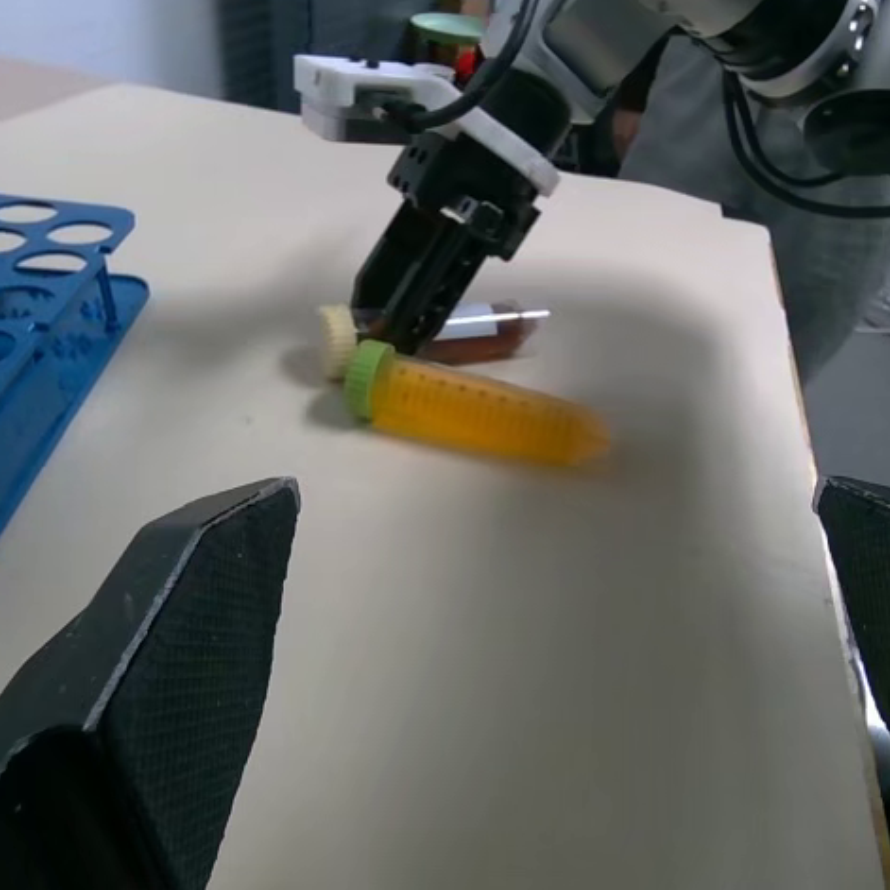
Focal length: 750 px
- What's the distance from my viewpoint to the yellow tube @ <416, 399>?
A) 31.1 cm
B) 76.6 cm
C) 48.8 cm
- A
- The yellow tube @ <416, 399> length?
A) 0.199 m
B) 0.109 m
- B
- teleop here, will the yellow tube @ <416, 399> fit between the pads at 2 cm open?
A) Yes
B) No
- B
